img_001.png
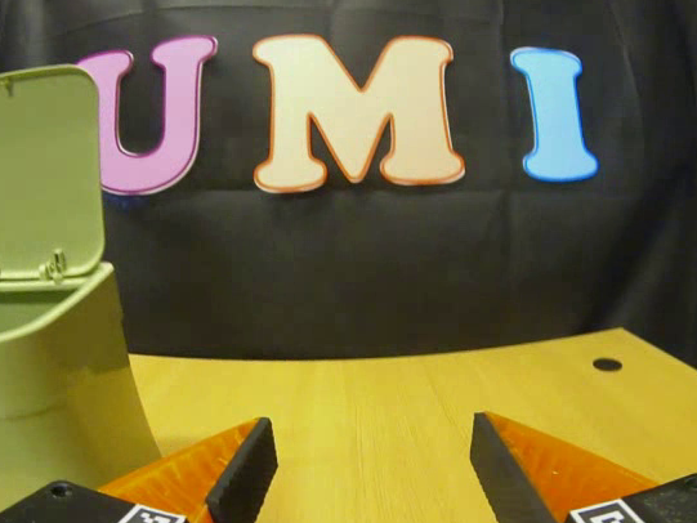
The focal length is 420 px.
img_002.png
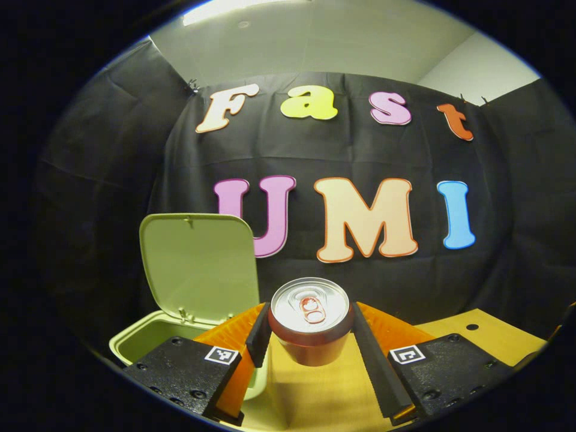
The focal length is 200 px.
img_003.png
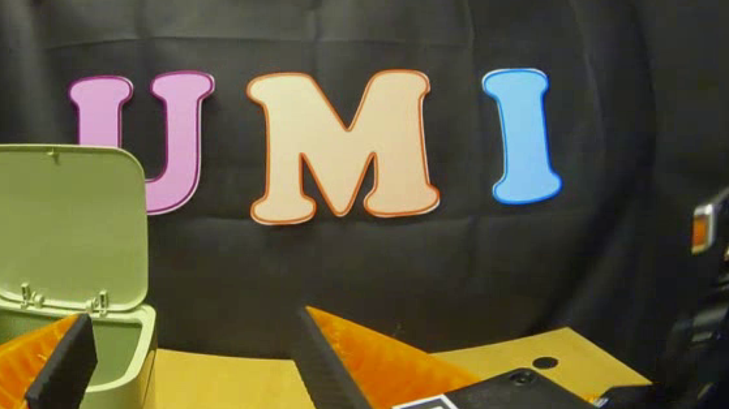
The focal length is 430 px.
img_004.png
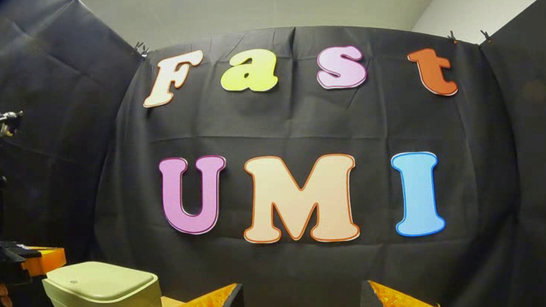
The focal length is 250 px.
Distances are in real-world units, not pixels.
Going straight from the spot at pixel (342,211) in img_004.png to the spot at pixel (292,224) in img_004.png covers 0.172 meters.
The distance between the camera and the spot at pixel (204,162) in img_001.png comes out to 0.656 meters.
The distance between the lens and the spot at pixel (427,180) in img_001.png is 0.683 meters.
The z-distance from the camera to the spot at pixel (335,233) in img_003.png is 0.784 meters.
